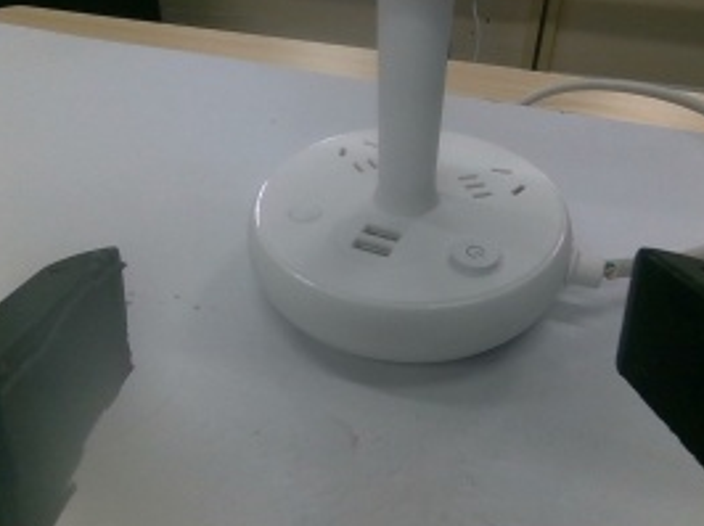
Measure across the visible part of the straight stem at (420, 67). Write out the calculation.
Physical span ≈ 2.0 cm
Edge pixels: (379, 67), (445, 67)
Span in pixels = 445 − 379 = 66 px
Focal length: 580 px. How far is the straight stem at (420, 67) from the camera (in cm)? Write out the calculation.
Depth = focal length × physical span ÷ span in pixels = 580 × 2.0 ÷ 66 = 17.6 cm
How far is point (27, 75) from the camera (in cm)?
40.0
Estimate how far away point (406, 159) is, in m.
0.19
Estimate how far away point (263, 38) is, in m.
0.49
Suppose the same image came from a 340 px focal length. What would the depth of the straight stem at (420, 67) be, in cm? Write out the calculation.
Depth = focal length × physical span ÷ span in pixels = 340 × 2.0 ÷ 66 = 10.3 cm
